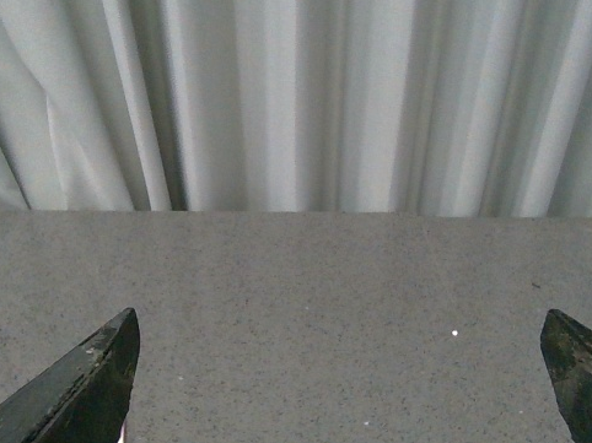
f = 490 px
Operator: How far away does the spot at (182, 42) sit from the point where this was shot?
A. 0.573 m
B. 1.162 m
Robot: A
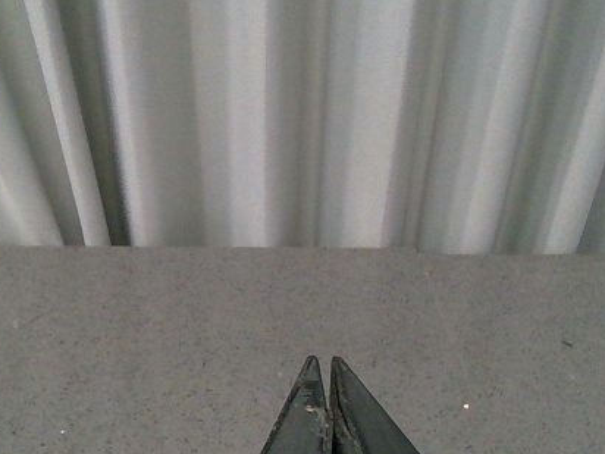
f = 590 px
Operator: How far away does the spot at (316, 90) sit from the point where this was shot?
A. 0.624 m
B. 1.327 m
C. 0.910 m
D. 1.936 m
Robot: A
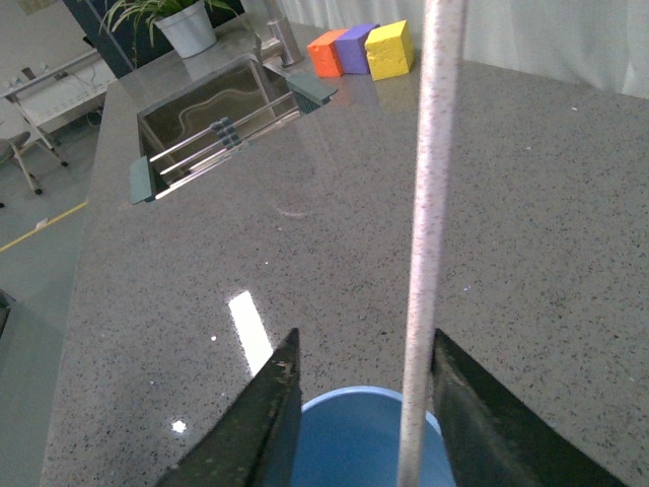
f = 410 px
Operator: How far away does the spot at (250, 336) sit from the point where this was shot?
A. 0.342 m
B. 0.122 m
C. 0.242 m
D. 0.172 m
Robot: A
